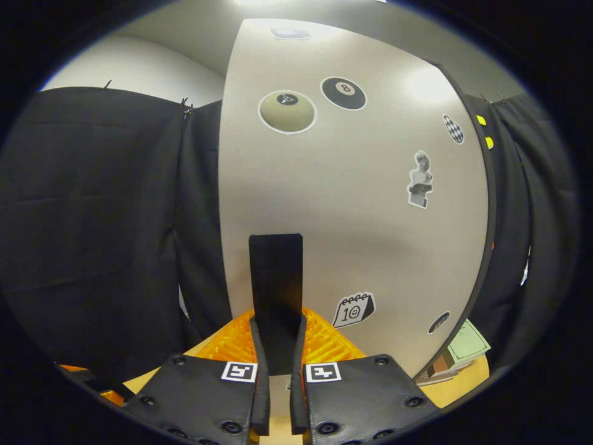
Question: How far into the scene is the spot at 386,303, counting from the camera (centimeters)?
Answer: Estimated at 16.1 cm.

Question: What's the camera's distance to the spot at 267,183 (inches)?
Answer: 5.4 in from the camera.

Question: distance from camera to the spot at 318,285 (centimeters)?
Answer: Depth: 14.8 cm.

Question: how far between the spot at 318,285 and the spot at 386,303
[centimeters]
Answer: Approximately 7.9 cm.

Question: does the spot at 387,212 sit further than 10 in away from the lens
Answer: no

